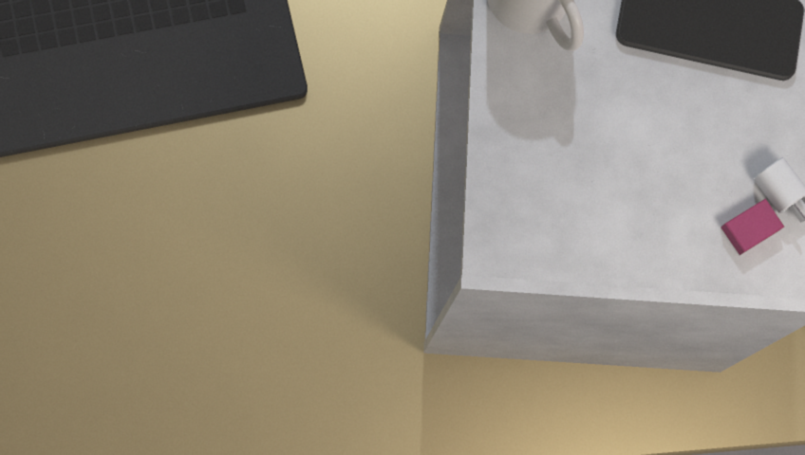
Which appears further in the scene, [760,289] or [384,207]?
[384,207]

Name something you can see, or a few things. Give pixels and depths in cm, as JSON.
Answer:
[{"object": "block", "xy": [752, 227], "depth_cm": 123.2}, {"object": "charger", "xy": [782, 187], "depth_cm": 123.1}]

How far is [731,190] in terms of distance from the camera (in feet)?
4.114

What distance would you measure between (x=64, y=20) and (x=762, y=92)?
2.273 feet

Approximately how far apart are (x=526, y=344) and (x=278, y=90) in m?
0.359

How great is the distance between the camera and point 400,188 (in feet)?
5.060

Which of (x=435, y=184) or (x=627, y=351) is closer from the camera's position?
(x=627, y=351)

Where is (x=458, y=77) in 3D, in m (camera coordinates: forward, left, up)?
(1.565, -0.057, 0.152)

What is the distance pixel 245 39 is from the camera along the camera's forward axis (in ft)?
5.100

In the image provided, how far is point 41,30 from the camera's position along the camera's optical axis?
1.537 m

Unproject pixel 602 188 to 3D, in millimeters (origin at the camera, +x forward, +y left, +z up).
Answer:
(1245, -160, 32)

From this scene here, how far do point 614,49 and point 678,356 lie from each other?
0.332 metres

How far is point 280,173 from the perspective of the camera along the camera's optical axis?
1535 millimetres

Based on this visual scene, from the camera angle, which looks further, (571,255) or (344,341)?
(344,341)

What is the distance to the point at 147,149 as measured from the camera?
1530mm

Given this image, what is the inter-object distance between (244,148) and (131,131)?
0.112m

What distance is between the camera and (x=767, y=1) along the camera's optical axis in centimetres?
128.9

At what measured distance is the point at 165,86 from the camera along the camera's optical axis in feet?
5.036
